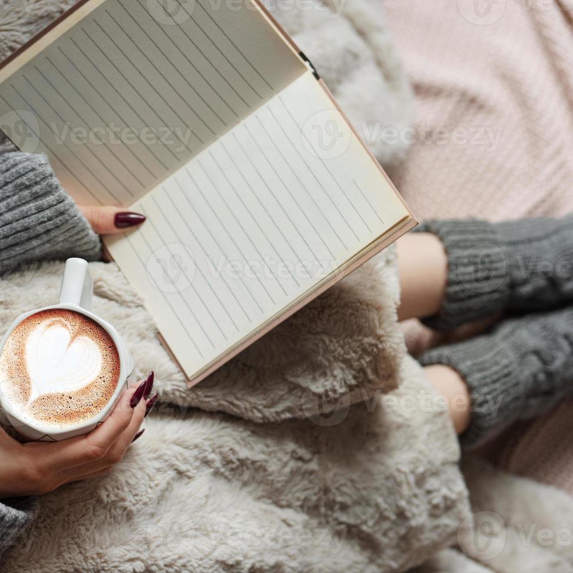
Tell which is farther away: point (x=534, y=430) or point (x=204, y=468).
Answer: point (x=534, y=430)
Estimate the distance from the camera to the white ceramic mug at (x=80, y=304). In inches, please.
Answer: 21.6
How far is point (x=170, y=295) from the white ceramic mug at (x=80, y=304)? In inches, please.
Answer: 3.0
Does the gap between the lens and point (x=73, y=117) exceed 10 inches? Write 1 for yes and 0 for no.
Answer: 1
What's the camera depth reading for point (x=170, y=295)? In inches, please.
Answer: 24.1
